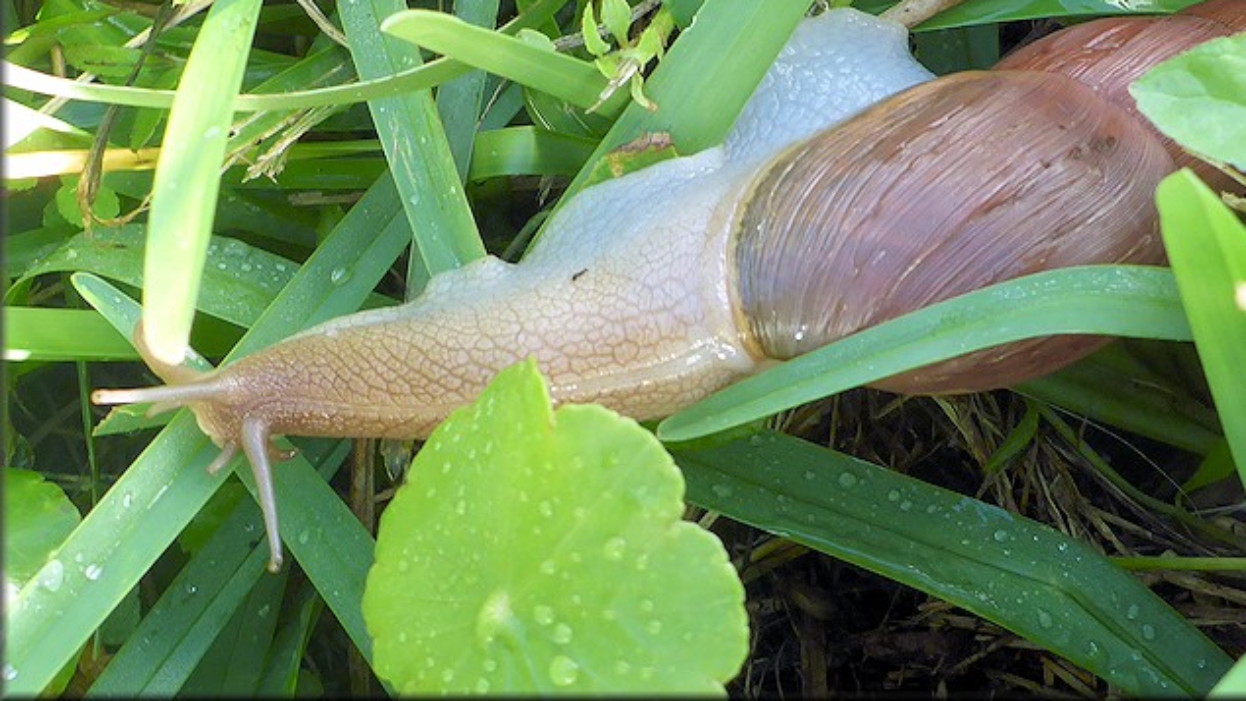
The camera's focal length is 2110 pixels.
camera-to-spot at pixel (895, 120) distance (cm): 17.2
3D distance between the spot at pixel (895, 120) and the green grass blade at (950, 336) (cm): 2.2
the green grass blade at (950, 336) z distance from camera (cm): 15.9
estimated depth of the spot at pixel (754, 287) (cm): 17.2
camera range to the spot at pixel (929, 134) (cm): 17.0
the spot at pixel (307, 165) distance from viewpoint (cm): 19.1
